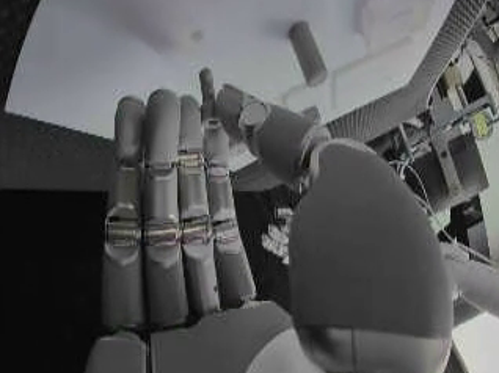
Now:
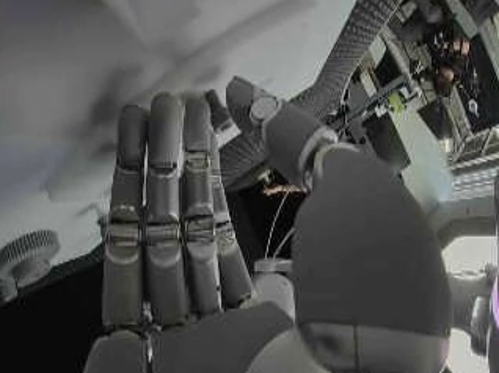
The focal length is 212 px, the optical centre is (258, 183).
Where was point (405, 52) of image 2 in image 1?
[496, 74]
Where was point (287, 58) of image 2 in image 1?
[400, 51]
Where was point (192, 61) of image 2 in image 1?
[365, 40]
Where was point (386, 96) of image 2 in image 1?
[471, 114]
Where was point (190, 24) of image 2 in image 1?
[372, 23]
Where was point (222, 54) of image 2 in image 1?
[376, 40]
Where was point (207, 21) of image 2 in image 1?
[377, 24]
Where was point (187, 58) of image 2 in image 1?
[364, 38]
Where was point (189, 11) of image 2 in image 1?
[374, 18]
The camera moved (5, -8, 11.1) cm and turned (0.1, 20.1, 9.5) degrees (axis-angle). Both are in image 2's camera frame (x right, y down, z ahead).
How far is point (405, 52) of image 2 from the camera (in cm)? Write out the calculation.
In image 1: (496, 74)
Lens distortion: too large to triangulate
Depth by eye ≈ 197.6 cm
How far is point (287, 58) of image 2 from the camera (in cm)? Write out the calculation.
In image 1: (400, 51)
Lens distortion: too large to triangulate
Depth by eye ≈ 14.8 cm
